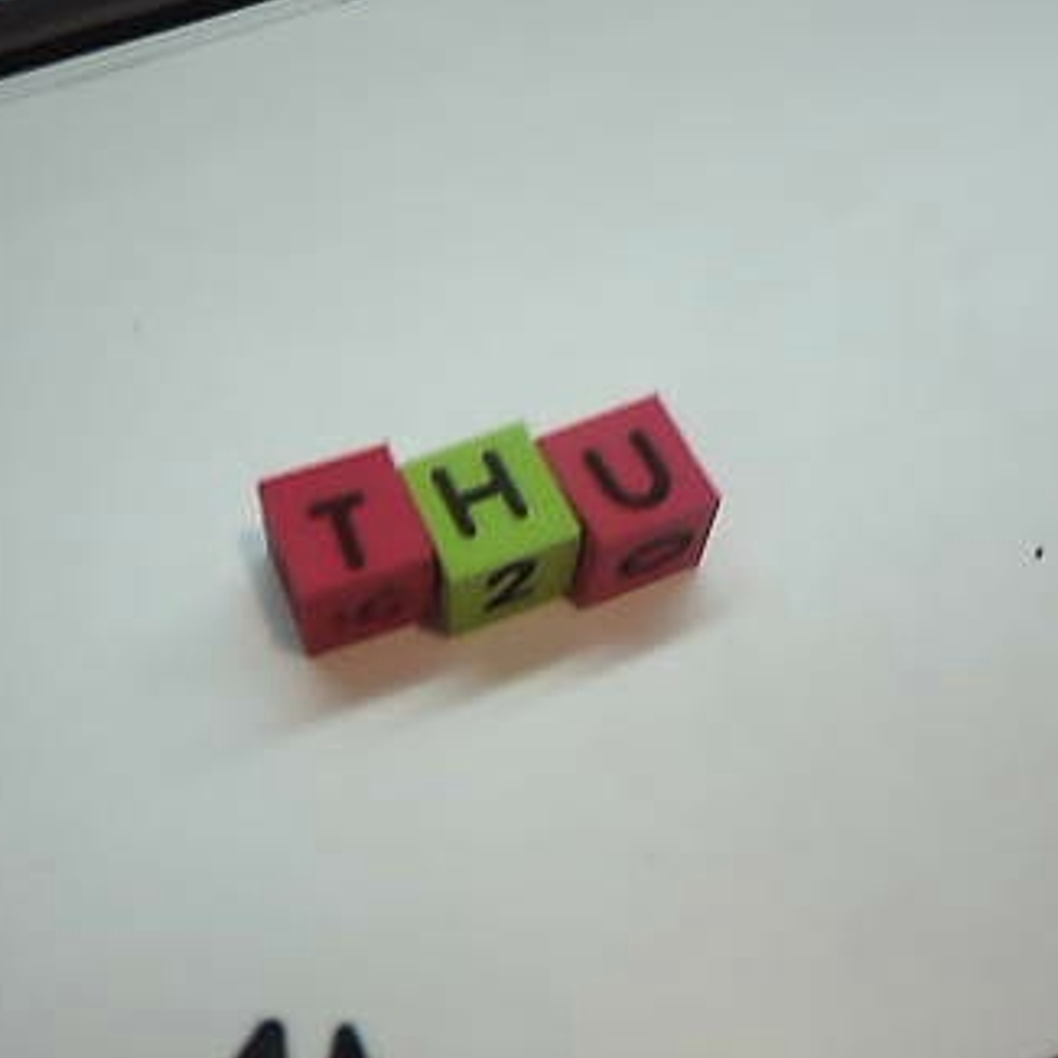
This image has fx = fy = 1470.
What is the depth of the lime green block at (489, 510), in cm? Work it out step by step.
True size ≈ 6.3 cm
Opposite edges: (466, 445), (523, 608)
Size in the image = √((523 − 466)² + (608 − 445)²) = 173 px
Depth = focal length × true size / size in the image = 1470 × 6.3 / 173 = 53.5 cm
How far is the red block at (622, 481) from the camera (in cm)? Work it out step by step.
True size ≈ 6.5 cm
Opposite edges: (599, 415), (657, 577)
Size in the image = √((657 − 599)² + (577 − 415)²) = 172 px
Depth = focal length × true size / size in the image = 1470 × 6.5 / 172 = 55.6 cm
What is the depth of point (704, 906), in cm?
49.9
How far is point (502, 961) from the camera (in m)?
0.489
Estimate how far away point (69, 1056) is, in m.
0.472
